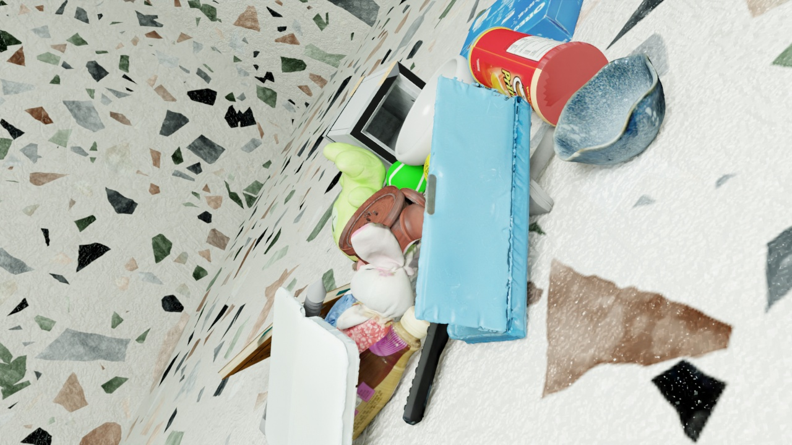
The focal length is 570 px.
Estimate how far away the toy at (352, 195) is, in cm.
92.4
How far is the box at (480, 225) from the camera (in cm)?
53.1
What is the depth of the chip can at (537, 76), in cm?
66.8
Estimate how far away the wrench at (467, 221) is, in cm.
68.9
